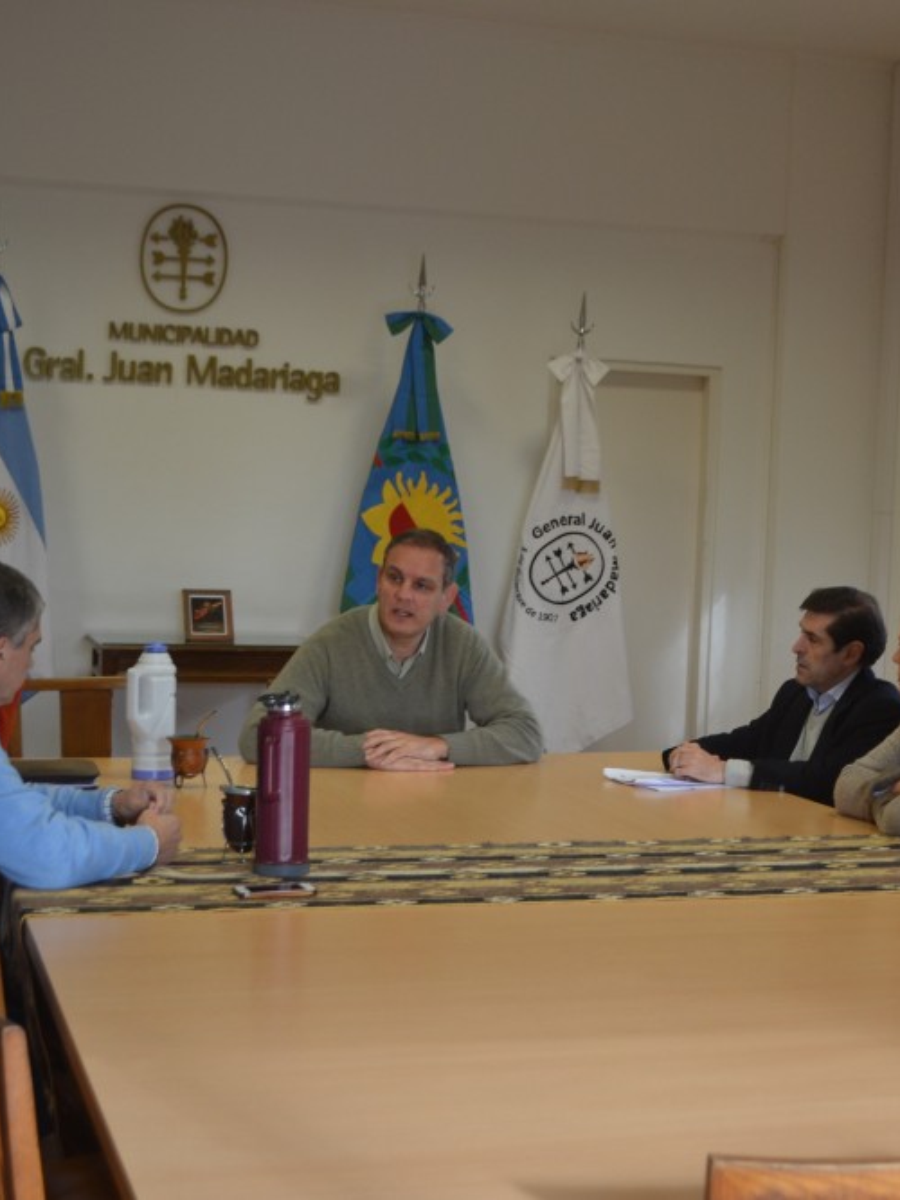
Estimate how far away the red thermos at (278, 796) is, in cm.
277.9
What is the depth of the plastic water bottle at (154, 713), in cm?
350.6
